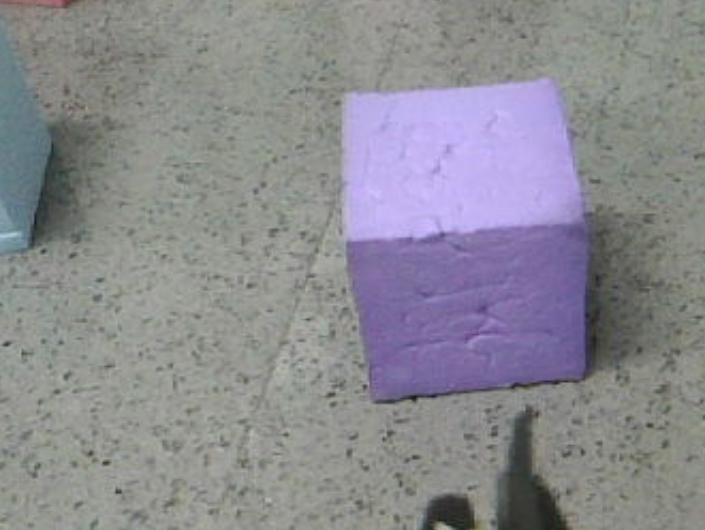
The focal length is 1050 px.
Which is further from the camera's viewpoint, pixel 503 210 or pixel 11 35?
pixel 11 35

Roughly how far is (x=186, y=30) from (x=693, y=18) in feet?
0.67

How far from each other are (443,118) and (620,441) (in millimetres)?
96

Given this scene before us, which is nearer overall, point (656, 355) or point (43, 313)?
point (656, 355)

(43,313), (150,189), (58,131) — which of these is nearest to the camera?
(43,313)

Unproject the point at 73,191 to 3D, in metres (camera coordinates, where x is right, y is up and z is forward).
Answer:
(-0.094, 0.025, 0.374)

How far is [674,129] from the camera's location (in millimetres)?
354

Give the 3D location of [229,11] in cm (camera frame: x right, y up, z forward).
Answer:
(-5.0, 10.5, 44.9)

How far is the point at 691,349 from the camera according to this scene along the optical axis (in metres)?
0.28

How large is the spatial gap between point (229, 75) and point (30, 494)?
19.0cm

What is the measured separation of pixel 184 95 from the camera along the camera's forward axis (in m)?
0.41

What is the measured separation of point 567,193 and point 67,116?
0.23m

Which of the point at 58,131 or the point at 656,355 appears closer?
the point at 656,355

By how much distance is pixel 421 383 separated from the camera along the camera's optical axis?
0.28 metres

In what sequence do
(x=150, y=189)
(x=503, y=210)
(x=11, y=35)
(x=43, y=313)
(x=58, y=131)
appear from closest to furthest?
(x=503, y=210) < (x=43, y=313) < (x=150, y=189) < (x=58, y=131) < (x=11, y=35)

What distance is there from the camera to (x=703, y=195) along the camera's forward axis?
328 millimetres

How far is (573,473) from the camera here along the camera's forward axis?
0.853 ft

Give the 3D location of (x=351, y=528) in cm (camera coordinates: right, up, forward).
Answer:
(0.0, -6.5, 25.9)

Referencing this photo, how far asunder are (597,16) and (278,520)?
0.816 feet

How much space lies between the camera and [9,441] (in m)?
0.30

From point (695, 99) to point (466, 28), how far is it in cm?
9.9

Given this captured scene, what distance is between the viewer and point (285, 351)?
12.01 inches

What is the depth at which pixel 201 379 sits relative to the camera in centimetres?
30.2
